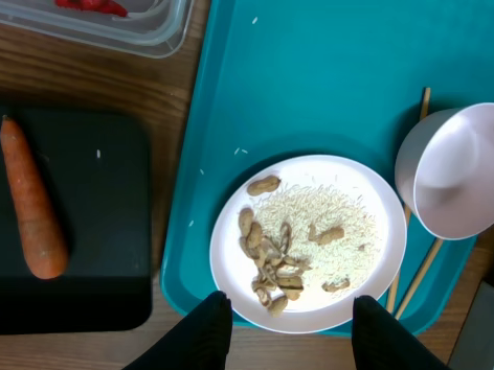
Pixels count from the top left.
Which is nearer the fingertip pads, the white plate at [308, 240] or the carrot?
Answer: I'd say the white plate.
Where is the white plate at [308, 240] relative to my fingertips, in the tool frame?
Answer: It's 1.5 cm right, 10.9 cm down and 19.0 cm forward in the gripper's frame.
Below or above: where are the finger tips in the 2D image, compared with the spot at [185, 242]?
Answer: The finger tips appear below the spot at [185, 242] in the 2D image.
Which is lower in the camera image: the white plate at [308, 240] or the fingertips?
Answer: In the camera image, the fingertips appear lower than the white plate at [308, 240].
